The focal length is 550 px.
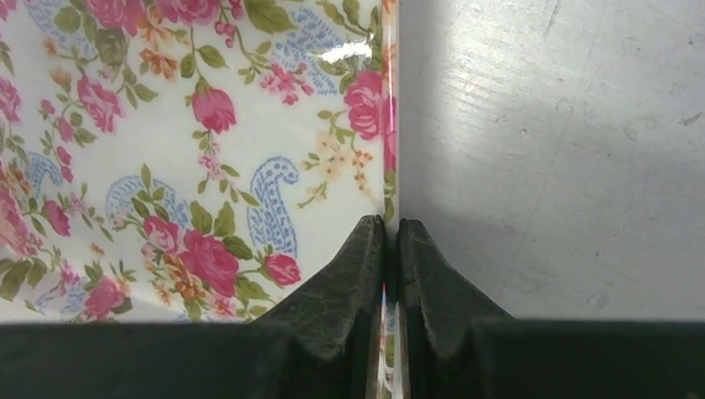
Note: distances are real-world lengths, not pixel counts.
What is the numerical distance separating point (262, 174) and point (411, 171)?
4.8cm

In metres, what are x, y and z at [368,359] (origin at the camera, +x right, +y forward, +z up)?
(0.003, 0.104, -0.030)

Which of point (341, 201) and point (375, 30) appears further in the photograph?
point (341, 201)

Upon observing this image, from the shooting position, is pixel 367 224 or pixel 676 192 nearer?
pixel 676 192

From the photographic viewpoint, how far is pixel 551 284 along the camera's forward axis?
0.138 m

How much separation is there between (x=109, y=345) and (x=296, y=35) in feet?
0.392

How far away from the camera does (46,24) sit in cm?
18.1

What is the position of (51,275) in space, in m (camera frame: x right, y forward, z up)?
(-0.123, 0.238, -0.031)

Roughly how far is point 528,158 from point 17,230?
214 millimetres

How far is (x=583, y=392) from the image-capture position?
0.031 metres

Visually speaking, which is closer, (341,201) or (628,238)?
(628,238)

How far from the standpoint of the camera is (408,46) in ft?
0.427

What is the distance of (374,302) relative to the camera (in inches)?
4.69

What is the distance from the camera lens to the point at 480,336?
39 millimetres

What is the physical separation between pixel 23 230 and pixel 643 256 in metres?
0.233

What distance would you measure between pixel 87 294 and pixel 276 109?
12.8 centimetres

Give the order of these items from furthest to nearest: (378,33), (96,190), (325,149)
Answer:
(96,190)
(325,149)
(378,33)

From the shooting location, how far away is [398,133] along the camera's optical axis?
0.139m

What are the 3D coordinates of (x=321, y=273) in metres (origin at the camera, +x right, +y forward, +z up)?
(-0.005, 0.104, -0.014)

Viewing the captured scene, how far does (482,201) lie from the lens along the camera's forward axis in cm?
13.8

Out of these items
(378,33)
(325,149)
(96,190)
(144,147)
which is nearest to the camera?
(378,33)

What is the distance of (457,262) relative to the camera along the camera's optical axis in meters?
0.149

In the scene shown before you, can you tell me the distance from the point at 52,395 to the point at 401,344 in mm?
124
